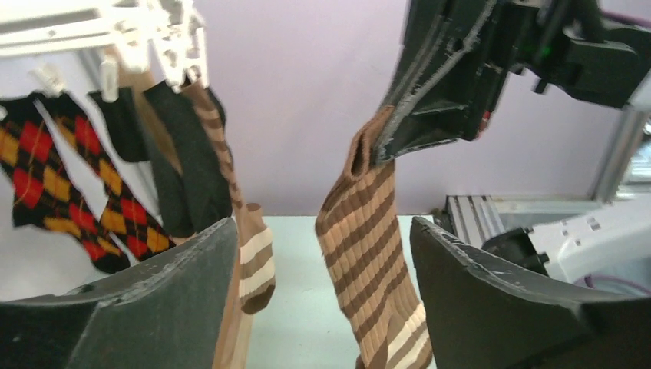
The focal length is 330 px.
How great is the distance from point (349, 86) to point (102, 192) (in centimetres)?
45.7

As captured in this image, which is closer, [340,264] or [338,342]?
[340,264]

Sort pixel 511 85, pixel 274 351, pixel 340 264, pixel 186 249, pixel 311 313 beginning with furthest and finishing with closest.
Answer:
pixel 511 85 → pixel 311 313 → pixel 274 351 → pixel 340 264 → pixel 186 249

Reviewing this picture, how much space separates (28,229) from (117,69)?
0.39 meters

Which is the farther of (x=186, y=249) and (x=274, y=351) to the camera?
(x=274, y=351)

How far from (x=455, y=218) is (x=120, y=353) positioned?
27.30 inches

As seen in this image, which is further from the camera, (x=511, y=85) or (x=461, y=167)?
(x=461, y=167)

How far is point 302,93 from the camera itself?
25.99 inches

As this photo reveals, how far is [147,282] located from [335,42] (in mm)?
594

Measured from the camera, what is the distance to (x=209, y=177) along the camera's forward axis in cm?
50.7

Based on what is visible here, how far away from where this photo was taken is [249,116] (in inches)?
27.86

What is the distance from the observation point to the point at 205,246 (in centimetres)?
11.1

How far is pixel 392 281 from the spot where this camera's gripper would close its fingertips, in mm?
119

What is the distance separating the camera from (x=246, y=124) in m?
0.72

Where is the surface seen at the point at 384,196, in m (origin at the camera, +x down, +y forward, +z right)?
(0.007, 0.214, 0.037)

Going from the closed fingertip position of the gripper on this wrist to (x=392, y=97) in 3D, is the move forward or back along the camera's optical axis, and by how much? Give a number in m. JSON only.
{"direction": "forward", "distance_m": 0.045}

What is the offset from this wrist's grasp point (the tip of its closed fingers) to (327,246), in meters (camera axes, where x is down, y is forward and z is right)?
(0.017, 0.041, 0.002)

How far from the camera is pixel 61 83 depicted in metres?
0.41

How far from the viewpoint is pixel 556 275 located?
1.238 ft

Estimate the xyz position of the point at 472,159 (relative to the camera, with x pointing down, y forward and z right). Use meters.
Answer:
(-0.055, 0.686, 0.303)

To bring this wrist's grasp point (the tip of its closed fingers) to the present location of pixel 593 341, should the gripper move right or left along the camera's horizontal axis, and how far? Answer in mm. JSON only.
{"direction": "right", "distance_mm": 44}

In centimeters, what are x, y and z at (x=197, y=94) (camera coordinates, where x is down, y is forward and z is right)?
(-8.7, 31.5, -12.4)

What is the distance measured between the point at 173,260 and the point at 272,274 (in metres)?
0.39

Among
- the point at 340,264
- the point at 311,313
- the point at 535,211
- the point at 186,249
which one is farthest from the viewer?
the point at 535,211

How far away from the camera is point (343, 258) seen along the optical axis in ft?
0.66

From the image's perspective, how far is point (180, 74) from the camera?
234 millimetres

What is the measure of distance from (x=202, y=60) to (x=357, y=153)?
0.22 m
